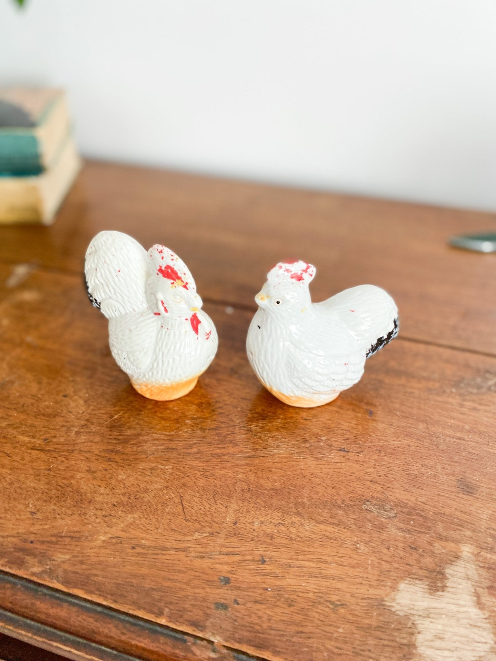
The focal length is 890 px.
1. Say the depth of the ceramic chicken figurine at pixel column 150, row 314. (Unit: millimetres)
377 mm
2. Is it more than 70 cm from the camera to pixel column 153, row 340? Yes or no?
no
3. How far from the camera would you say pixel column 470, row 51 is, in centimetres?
49 cm
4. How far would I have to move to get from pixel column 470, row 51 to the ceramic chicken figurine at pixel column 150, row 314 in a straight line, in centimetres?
25 cm
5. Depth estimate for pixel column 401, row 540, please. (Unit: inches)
14 in
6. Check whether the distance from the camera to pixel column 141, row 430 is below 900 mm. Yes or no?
yes
